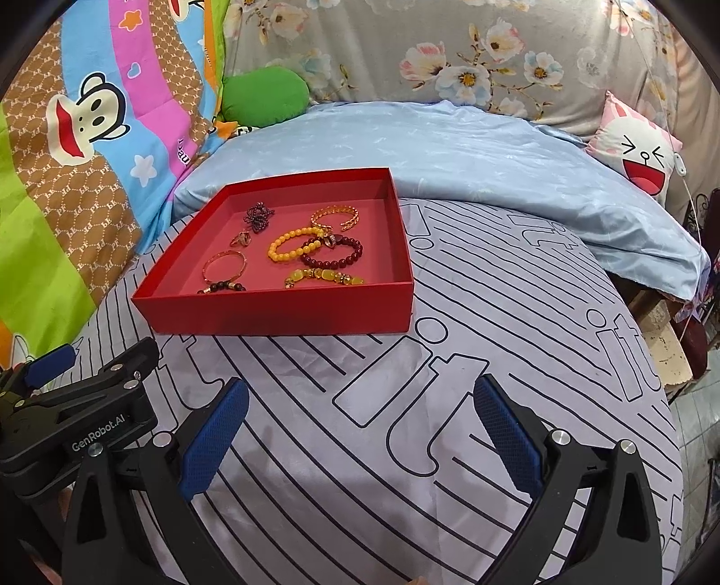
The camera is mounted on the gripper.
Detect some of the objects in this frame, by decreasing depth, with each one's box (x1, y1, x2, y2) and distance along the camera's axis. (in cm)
1. green pillow: [221, 66, 309, 128]; 74.1 cm
2. light blue blanket: [174, 101, 710, 300]; 45.0 cm
3. dark beaded bracelet: [244, 202, 274, 234]; 33.9 cm
4. gold bracelet: [310, 205, 359, 234]; 31.9 cm
5. gold ring: [230, 231, 251, 247]; 31.0 cm
6. gold bracelet: [267, 227, 325, 262]; 27.9 cm
7. dark beaded bracelet: [300, 235, 363, 270]; 26.9 cm
8. dark beaded bracelet: [197, 280, 246, 294]; 25.4 cm
9. gold bracelet: [285, 268, 364, 288]; 25.1 cm
10. red box: [132, 168, 414, 336]; 18.1 cm

